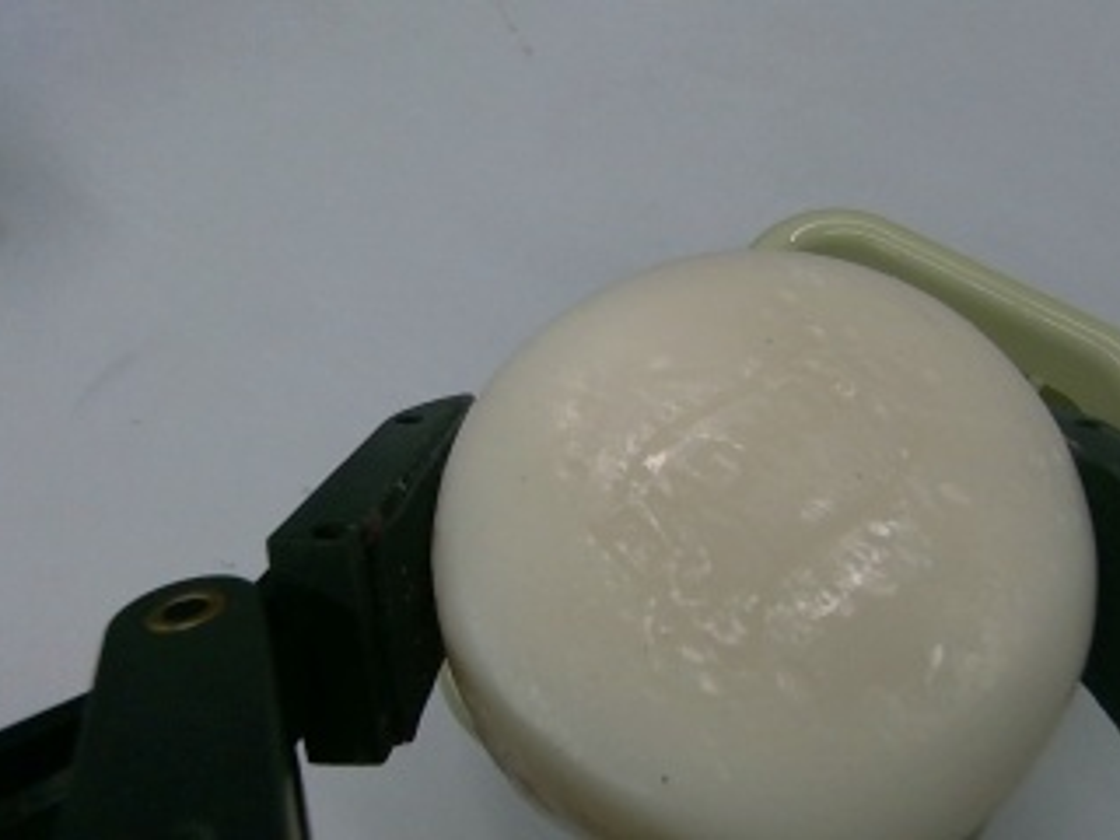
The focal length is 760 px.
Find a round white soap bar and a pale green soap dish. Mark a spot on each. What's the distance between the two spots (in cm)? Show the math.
Round white soap bar: at (764, 537), depth ≈ 6.8 cm
Pale green soap dish: at (1090, 369), depth ≈ 13.7 cm
Gap in the image plane ≈ 7.0 cm
Depth gap = 13.7 - 6.8 = 6.9 cm
Total distance = sqrt(gap in the image plane^2 + depth gap^2) = sqrt(7.0^2 + 6.9^2) = 9.8 cm
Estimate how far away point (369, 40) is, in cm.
24.9
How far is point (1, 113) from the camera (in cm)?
24.8
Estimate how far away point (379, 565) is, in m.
0.069
